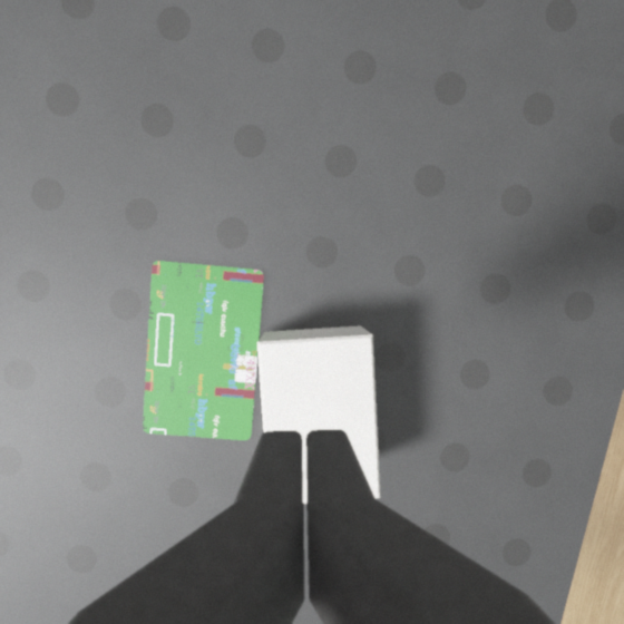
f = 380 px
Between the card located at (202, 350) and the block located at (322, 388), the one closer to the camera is the block.
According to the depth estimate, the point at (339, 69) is 7.2 inches from the camera.
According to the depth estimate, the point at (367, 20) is 7.1 inches from the camera.
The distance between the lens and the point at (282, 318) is 7.5 inches.
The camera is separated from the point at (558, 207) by 7.5 inches.
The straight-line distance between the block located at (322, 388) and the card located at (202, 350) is 2.7 inches.
